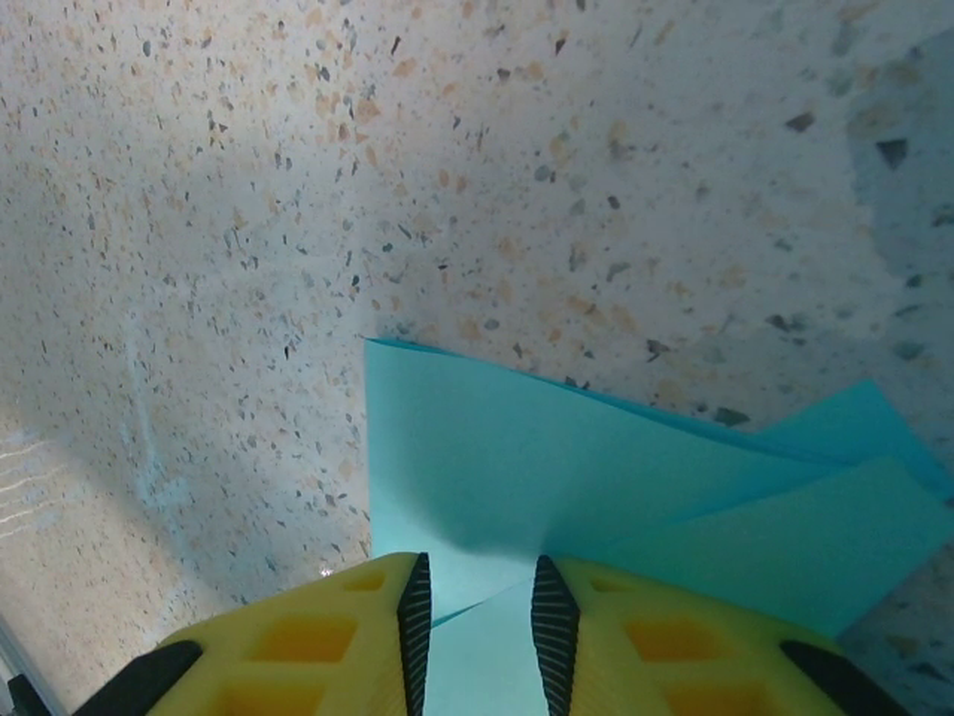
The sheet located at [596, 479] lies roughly 1.0 inches from the fingertips.
